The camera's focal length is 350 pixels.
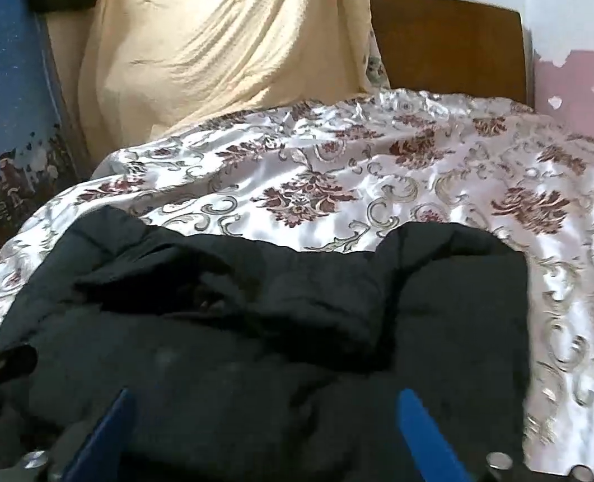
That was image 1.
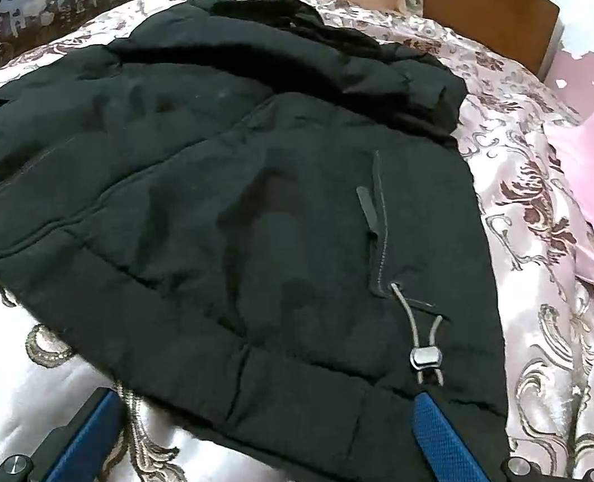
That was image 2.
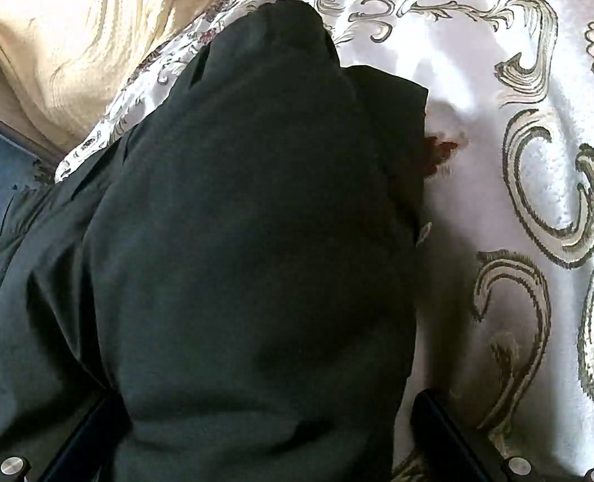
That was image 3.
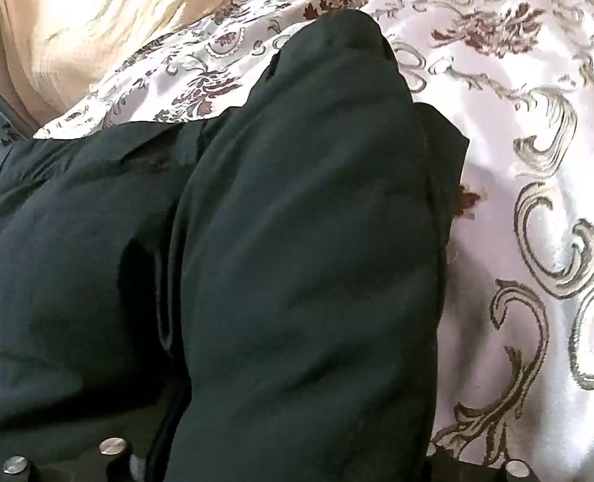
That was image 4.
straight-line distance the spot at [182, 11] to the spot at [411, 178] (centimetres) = 101.7
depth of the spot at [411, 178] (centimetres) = 9.5
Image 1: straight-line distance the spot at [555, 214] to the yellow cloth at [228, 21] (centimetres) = 121.0
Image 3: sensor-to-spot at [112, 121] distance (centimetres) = 60.0
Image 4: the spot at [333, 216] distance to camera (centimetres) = 8.7
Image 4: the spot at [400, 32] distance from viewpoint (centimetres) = 31.3
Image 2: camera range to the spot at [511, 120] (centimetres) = 59.1
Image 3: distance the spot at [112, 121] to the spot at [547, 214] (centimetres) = 71.6
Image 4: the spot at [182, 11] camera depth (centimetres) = 79.3
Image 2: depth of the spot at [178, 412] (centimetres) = 9.3
